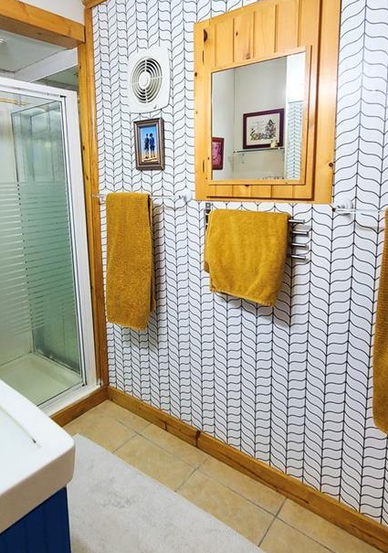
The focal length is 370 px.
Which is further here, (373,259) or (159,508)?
(159,508)

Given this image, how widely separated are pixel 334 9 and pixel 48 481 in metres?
1.57

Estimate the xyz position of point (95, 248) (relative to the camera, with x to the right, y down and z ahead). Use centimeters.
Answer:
(-59, -17, 216)

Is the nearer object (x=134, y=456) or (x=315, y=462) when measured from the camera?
(x=315, y=462)

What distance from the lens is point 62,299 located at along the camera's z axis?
222 centimetres

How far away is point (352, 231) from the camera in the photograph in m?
1.30

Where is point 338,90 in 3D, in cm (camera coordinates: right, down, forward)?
(50, -64, 123)

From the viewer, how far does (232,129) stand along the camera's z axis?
4.93ft

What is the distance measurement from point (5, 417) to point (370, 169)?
51.6 inches

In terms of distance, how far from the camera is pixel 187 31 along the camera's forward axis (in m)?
1.53

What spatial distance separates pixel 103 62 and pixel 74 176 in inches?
24.8

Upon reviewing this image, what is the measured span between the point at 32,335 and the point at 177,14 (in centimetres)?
187

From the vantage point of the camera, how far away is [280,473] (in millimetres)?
1706

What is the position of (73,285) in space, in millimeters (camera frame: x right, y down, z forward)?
(-730, 51, 2214)

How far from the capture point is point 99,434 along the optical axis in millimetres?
2064

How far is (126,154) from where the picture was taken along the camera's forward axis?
1.88m

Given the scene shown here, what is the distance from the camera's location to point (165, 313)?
6.41ft

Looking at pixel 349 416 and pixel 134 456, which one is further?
pixel 134 456

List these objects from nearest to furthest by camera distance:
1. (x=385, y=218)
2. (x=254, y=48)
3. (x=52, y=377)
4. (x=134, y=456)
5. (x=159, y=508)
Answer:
(x=385, y=218) → (x=254, y=48) → (x=159, y=508) → (x=134, y=456) → (x=52, y=377)

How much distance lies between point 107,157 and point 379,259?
1.46 meters

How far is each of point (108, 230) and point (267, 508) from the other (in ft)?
4.86

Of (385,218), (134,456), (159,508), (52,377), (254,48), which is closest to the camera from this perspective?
(385,218)

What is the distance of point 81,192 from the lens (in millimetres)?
2093
